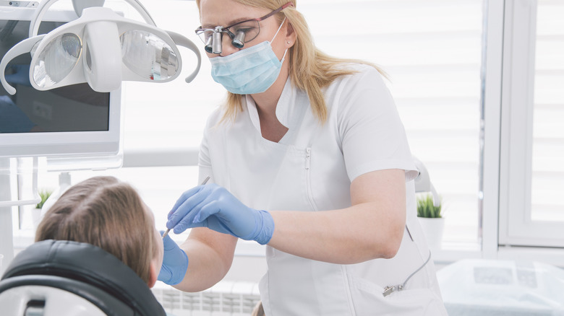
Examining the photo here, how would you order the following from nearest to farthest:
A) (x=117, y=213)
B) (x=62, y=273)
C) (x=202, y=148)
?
(x=62, y=273) → (x=117, y=213) → (x=202, y=148)

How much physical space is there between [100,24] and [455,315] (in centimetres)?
157

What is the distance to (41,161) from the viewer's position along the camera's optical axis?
1.25 m

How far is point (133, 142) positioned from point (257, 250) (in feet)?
2.73

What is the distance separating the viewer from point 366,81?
1261 millimetres

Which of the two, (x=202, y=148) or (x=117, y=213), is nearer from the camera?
(x=117, y=213)

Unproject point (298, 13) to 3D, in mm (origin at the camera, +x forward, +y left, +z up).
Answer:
(1317, -44, 375)

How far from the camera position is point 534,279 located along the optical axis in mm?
1994

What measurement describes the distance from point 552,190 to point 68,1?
2.24m

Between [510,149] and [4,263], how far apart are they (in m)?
2.14

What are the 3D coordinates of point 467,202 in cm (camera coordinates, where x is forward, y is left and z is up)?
(249, -91, -22)

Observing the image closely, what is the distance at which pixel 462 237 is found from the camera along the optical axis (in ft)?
8.33

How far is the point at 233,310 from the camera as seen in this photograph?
2.34m

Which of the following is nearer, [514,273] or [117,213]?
[117,213]

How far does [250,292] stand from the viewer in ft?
7.59

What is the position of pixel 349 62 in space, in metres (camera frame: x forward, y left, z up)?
(1.35, -0.18, 0.25)

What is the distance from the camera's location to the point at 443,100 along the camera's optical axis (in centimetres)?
245

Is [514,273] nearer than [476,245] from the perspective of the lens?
Yes

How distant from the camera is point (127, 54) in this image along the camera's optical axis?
1.00 metres

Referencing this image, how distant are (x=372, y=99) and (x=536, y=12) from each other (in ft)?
5.15

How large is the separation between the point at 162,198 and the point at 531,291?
68.3 inches

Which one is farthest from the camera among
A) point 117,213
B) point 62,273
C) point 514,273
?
point 514,273

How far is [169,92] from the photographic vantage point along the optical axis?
2.59 m
